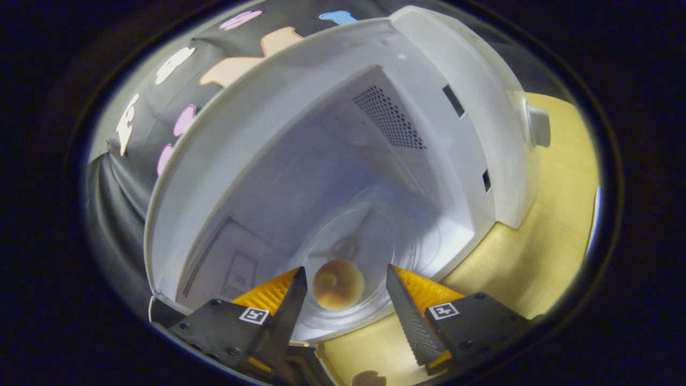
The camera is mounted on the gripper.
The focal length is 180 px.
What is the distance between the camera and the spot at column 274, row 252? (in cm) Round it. Approximately 28 cm.
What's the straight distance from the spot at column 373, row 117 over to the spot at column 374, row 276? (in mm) Approximately 181 mm.
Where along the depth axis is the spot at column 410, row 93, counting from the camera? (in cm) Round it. Approximately 7 cm.
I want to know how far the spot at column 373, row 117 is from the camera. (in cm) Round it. Approximately 12 cm.
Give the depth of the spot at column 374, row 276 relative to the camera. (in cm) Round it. Approximately 17 cm.
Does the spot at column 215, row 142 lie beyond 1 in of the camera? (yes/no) Yes.
